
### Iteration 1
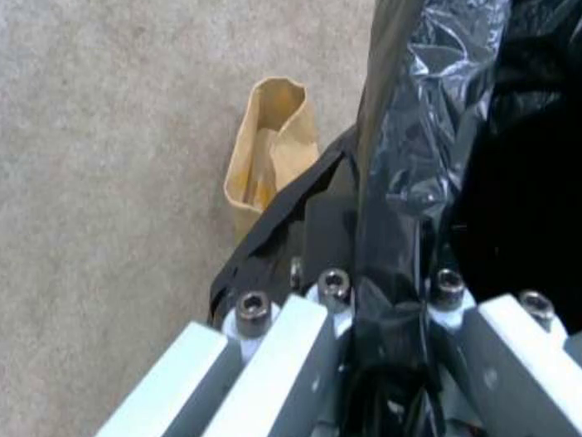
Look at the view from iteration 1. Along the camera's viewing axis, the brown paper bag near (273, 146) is 0.507 meters out.
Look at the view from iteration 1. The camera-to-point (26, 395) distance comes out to 0.404 meters.

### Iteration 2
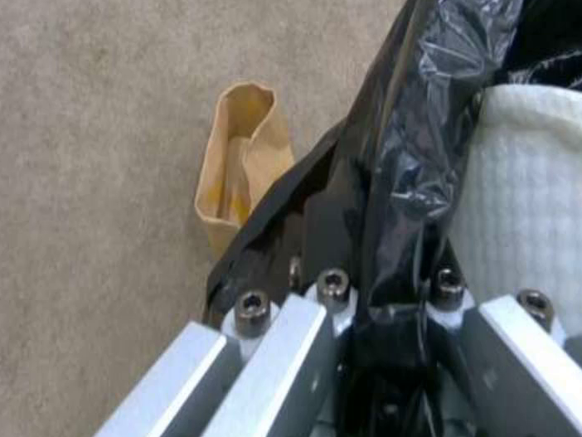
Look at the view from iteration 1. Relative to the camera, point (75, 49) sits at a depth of 0.535 meters.
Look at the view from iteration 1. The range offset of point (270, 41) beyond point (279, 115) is 0.093 meters.
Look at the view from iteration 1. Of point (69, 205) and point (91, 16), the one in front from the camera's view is point (69, 205).
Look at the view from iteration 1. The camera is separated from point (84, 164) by 0.487 meters.
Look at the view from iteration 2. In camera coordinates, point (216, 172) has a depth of 0.470 meters.
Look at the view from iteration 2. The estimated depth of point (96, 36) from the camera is 0.565 meters.
